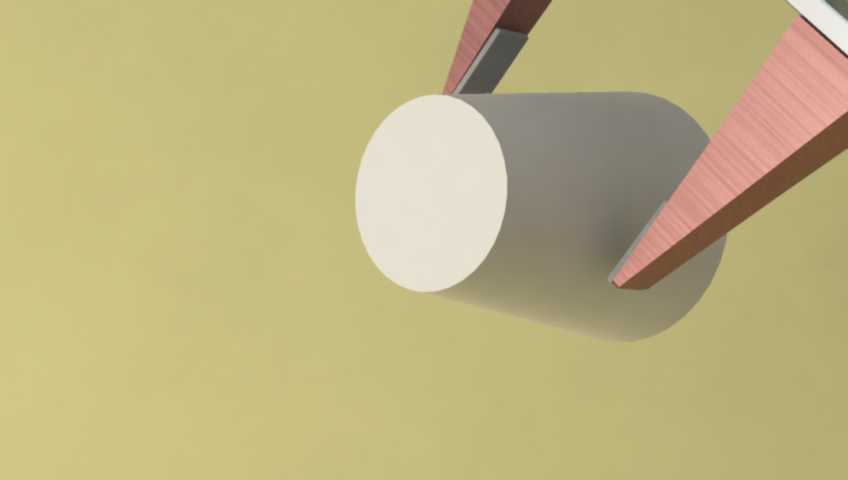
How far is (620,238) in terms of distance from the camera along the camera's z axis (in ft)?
1.688

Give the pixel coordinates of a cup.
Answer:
(532,205)

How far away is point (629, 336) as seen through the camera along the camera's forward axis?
1.812 ft

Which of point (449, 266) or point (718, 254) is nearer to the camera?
point (449, 266)

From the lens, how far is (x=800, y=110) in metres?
0.472

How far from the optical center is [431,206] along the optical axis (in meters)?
0.500

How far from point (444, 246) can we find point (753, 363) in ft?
0.725

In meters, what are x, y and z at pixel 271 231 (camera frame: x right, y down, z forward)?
(-0.053, -0.003, 0.726)

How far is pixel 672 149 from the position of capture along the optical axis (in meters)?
0.532

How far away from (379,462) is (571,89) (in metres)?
0.159

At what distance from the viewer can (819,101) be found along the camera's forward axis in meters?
0.469

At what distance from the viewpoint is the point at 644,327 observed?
1.793ft

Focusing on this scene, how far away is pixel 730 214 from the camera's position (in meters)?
0.492

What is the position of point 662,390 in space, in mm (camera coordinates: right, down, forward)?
(79, 50, 685)

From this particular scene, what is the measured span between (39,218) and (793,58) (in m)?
0.343

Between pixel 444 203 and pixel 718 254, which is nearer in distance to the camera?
pixel 444 203

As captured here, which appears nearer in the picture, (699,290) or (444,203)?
(444,203)

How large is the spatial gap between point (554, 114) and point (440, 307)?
0.204 metres
